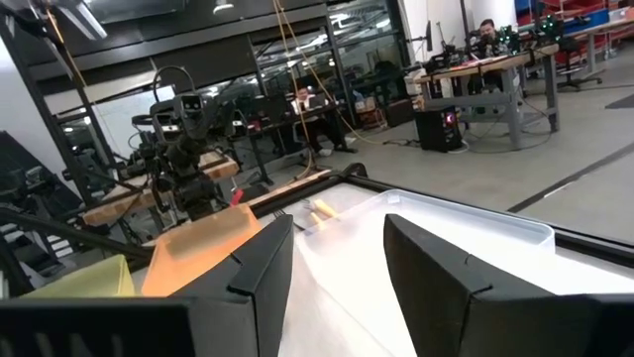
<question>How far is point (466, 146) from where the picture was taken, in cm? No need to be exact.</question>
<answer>Approx. 360 cm.</answer>
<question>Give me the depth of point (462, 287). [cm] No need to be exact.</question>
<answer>Approx. 6 cm.</answer>
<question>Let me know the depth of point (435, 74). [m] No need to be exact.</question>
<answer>Approx. 3.31 m.</answer>
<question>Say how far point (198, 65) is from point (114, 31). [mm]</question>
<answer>Approx. 1055 mm.</answer>
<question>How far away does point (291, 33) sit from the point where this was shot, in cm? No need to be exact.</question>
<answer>Approx. 474 cm.</answer>
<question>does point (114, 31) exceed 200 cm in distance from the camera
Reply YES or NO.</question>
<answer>YES.</answer>
